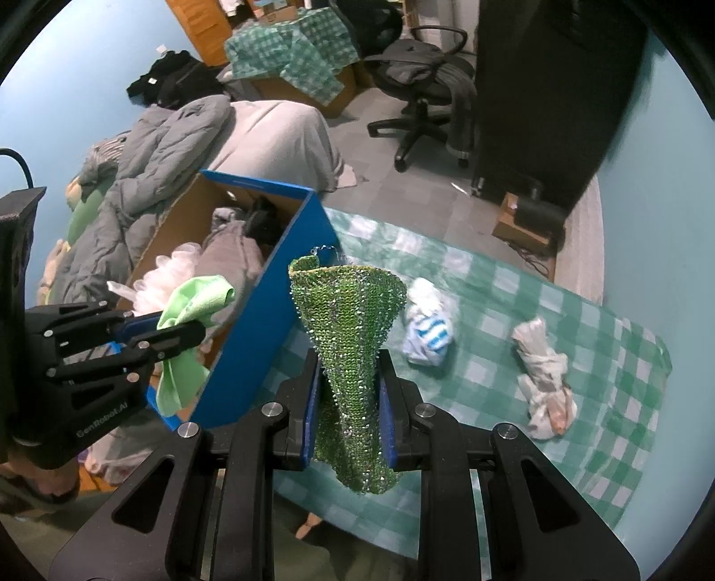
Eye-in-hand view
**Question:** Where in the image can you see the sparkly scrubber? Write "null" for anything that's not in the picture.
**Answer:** (353,331)

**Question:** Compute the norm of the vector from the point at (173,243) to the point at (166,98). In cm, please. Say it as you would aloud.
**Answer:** one hundred seventy-five centimetres

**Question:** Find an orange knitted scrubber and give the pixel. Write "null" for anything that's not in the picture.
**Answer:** null

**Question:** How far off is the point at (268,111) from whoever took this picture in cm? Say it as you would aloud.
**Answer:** one hundred one centimetres

